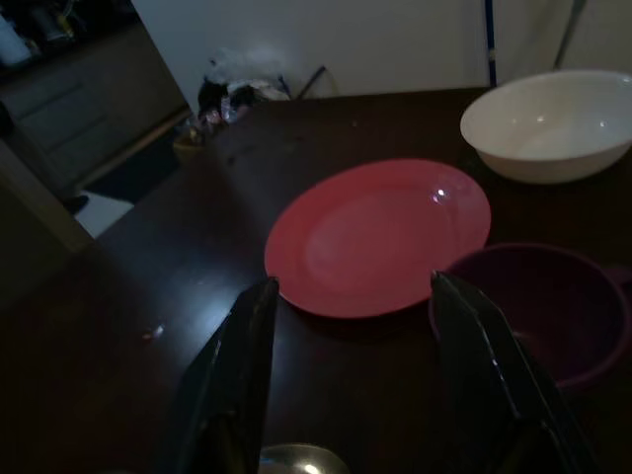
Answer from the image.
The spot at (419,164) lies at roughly 42.8 cm from the camera.
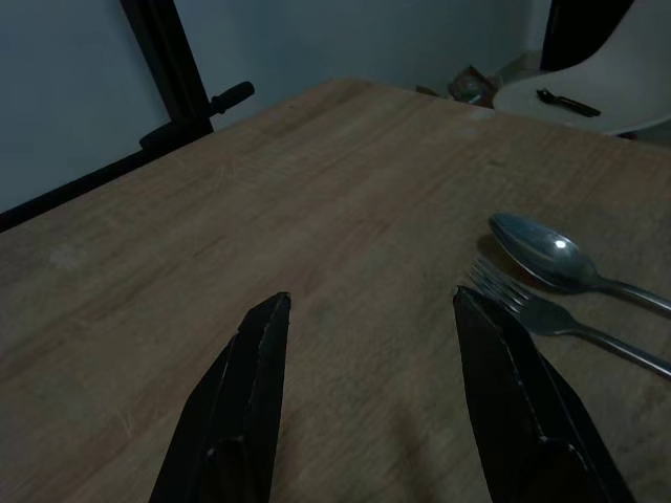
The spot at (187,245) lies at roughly 32.2 cm from the camera.
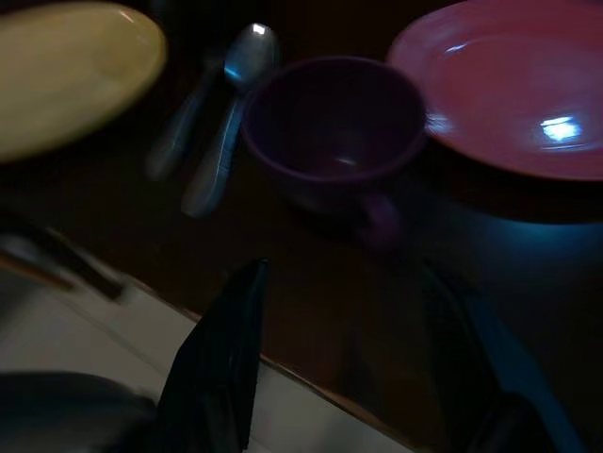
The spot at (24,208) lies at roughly 25.4 cm from the camera.
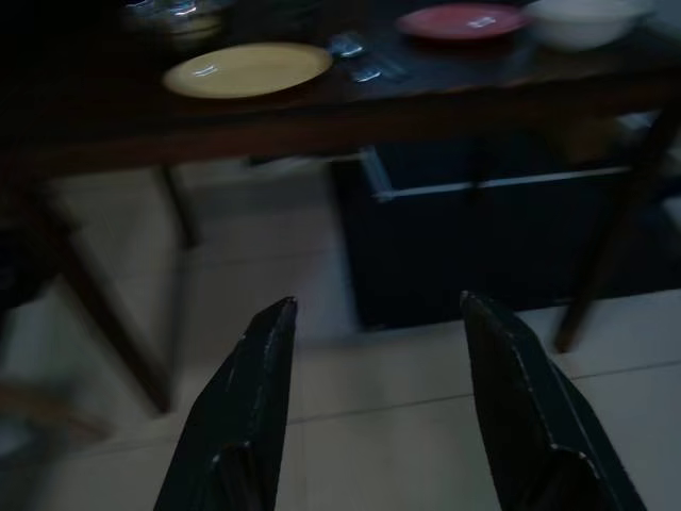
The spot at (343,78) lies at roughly 61.1 cm from the camera.
